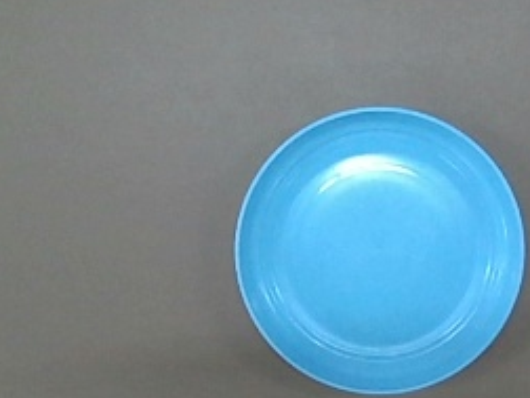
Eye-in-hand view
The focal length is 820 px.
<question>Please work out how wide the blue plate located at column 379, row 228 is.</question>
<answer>19.5 centimeters</answer>
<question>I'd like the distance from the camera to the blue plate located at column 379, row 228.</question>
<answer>57.4 centimeters</answer>
